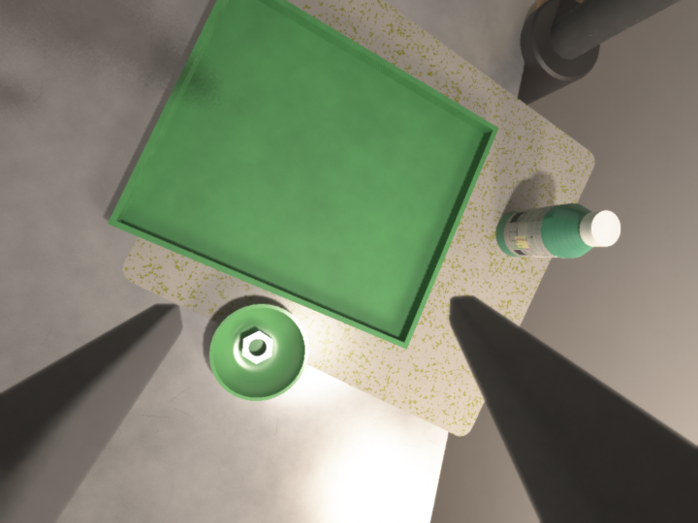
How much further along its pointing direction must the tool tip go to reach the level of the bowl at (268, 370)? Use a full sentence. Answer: Looking down the gripper's axis, the fingertips are behind the bowl by 9.4 inches.
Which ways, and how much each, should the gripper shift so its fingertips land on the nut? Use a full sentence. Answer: My fingers reach the nut once I move 2.7 inches left, 6.0 inches down and 9.2 inches forward.
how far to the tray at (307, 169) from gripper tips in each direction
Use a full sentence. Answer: The end effector reaches the tray with its fingertips after moving 1.0 inches left, 0.2 inches up and 12.1 inches forward.
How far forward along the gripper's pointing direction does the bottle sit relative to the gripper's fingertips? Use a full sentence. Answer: The forward offset of the bottle from the gripper's fingertips along the gripper's axis is 10.1 inches.
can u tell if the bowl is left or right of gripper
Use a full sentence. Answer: To line up with the bowl, the gripper must shift left.
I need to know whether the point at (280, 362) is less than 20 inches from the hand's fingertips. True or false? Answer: true
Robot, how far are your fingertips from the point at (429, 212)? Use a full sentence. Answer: The distance from the fingertips to the point at (429, 212) is 13.4 inches.
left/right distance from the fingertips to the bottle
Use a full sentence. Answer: Taken left-right from the claw, the bottle is located 7.8 inches right.
